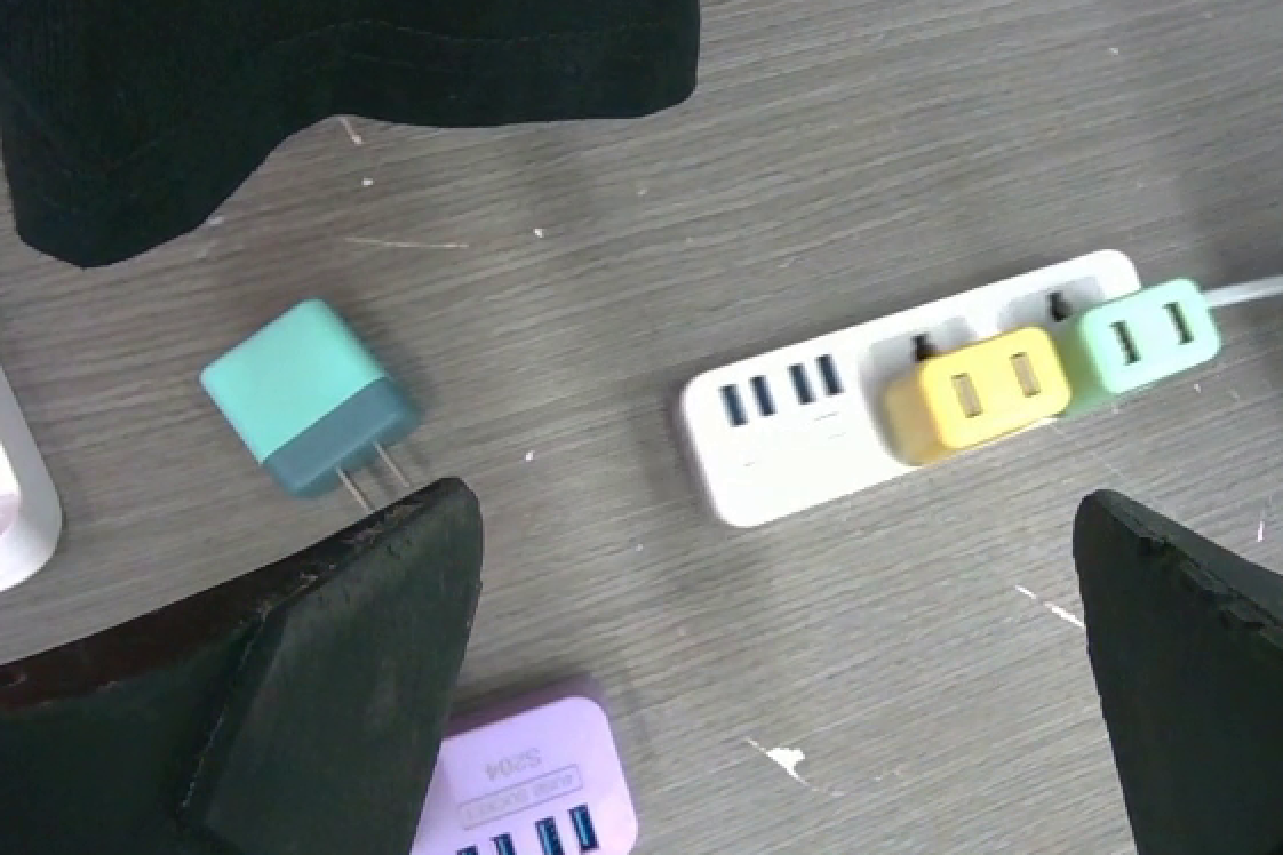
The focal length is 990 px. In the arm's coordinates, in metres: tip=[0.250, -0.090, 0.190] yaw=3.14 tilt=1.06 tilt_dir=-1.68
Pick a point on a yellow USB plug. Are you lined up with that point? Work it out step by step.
Yellow USB plug: at (943, 394)
Where the gripper would land if lowered vertically: (680, 532)
Error right in the image ≈ 0.068 m
Error up in the image ≈ 0.037 m
Image right, in the arm's axes = (cos(yaw), sin(yaw)) = (cos(3.14), sin(3.14)) = (-1.000, 0.002)
Image up, in the arm's axes = (-sin(yaw), cos(yaw)) = (-0.002, -1.000)
Move = error right × image right + error up × image up = 0.068 × (-1.000, 0.002) + 0.037 × (-0.002, -1.000) = (-0.068, -0.037) m
Target = tip + move = (0.250, -0.090) + (-0.068, -0.037) = (0.182, -0.127) m
Length of the move = √((-0.068)² + (-0.037)²) = 0.077 m
Lined up (within 0.02 m)? 0.077 ≥ 0.02, so no
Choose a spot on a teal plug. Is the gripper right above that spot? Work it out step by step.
Teal plug: at (316, 410)
Where the gripper would land if lowered vertically: (680, 532)
Error right in the image ≈ -0.105 m
Error up in the image ≈ 0.033 m
Image right, in the arm's axes = (cos(yaw), sin(yaw)) = (cos(3.14), sin(3.14)) = (-1.000, 0.002)
Image up, in the arm's axes = (-sin(yaw), cos(yaw)) = (-0.002, -1.000)
Move = error right × image right + error up × image up = -0.105 × (-1.000, 0.002) + 0.033 × (-0.002, -1.000) = (0.105, -0.033) m
Target = tip + move = (0.250, -0.090) + (0.105, -0.033) = (0.355, -0.123) m
Length of the move = √(0.105² + (-0.033)²) = 0.110 m
Lined up (within 0.02 m)? 0.110 ≥ 0.02, so no
